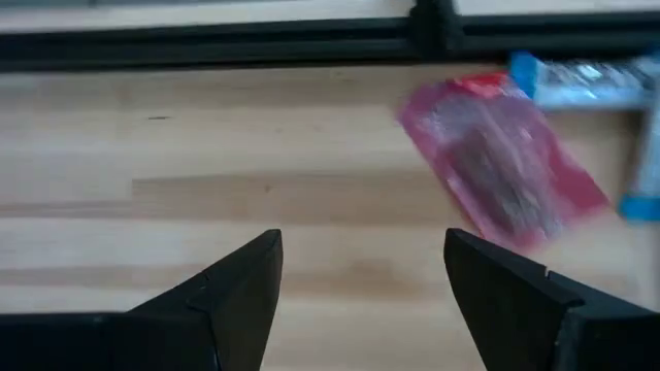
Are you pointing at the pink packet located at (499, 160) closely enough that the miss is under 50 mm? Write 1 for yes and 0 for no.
0
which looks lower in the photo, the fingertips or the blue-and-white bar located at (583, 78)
The fingertips are lower in the photo.
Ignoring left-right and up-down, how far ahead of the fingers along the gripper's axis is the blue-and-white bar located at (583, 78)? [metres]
About 0.094 m along the axis.
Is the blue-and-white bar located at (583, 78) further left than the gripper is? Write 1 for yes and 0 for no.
0
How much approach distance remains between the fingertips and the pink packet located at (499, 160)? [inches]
I'd say 3.4 in.
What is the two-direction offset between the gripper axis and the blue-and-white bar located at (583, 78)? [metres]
Shift 0.124 m right and 0.047 m up.
